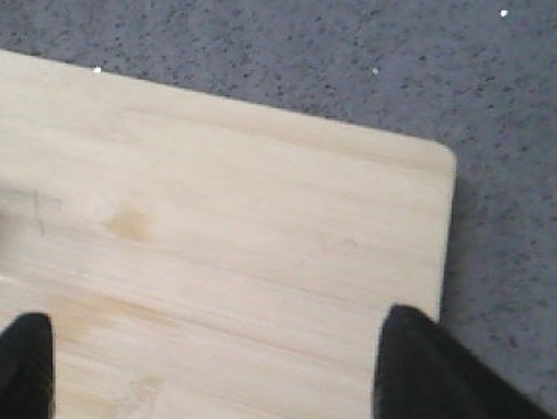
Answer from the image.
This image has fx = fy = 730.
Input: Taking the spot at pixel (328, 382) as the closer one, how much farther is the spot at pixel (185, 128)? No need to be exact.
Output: 6cm
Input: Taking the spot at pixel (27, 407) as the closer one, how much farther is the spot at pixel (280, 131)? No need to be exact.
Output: 17cm
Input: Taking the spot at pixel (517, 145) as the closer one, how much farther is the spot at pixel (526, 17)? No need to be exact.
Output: 6cm
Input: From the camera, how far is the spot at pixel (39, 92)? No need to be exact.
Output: 27cm
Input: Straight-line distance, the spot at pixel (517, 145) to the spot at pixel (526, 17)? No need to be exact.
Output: 10cm
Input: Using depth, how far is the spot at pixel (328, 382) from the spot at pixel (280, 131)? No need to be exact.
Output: 10cm
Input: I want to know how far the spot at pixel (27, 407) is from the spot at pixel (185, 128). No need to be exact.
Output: 17cm
